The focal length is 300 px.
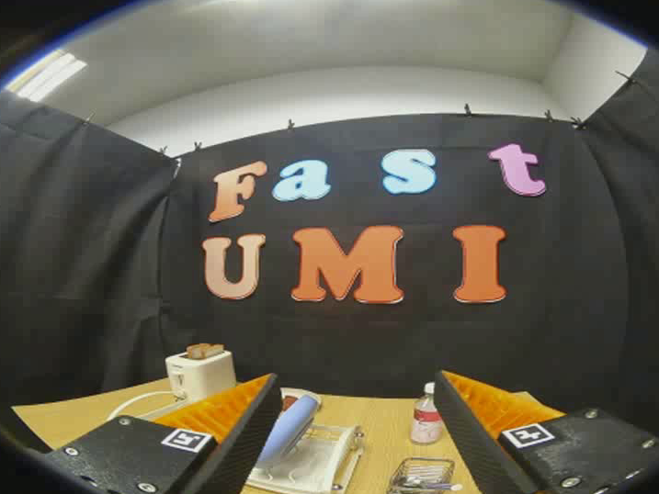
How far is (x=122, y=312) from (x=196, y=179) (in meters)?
0.686

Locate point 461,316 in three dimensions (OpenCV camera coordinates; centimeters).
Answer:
(36.3, 21.3, 74.8)

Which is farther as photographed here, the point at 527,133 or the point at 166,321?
the point at 166,321

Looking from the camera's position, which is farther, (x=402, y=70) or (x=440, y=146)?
(x=402, y=70)

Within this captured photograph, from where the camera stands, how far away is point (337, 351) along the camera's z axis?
0.827 meters

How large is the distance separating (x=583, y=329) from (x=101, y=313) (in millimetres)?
1638

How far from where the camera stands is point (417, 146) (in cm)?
89.6

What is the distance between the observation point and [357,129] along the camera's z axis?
97.2 cm

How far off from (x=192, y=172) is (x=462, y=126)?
1069 mm

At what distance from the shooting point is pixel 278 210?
984mm

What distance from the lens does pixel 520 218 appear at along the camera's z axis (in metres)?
0.755

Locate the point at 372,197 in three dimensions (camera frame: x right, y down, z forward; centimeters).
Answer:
(12.9, -17.3, 89.7)

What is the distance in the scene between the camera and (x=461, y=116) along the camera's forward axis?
0.878 m

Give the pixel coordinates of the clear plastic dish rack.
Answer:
(310,468)

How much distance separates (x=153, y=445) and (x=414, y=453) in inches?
23.48

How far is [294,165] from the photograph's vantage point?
3.294 ft

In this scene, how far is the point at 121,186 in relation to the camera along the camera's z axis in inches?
38.69
